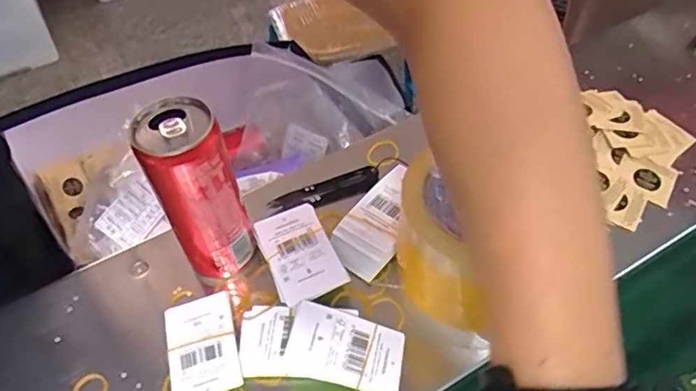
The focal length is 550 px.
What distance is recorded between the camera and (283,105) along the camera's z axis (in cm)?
69.9

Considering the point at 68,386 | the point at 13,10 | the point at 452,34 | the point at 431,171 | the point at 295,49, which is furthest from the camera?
the point at 13,10

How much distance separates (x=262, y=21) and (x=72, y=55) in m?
0.683

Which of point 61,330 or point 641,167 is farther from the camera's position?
point 641,167

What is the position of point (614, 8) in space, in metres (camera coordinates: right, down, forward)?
(0.362, -0.255, 0.765)

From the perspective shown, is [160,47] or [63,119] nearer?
[63,119]

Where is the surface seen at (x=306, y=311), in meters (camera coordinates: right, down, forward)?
(-0.030, 0.084, 0.395)

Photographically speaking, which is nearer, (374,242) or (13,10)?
(374,242)

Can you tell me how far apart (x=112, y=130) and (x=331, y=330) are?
0.476 metres

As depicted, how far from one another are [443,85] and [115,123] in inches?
23.80

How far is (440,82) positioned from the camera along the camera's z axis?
0.748ft

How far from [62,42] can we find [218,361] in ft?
6.562

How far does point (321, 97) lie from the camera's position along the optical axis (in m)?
0.681

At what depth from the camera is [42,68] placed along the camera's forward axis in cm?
187.5

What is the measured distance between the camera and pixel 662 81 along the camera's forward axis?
61.0cm

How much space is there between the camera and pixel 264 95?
0.702 meters

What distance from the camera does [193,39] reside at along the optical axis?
2051 millimetres

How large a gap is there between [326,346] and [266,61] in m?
0.423

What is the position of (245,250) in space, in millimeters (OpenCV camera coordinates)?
(-83, 45, 445)

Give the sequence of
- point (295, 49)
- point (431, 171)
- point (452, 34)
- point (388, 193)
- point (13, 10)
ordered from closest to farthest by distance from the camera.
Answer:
point (452, 34), point (431, 171), point (388, 193), point (295, 49), point (13, 10)

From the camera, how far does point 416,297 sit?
0.389m

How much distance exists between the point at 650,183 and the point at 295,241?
311 millimetres

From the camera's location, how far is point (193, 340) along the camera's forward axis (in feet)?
1.324
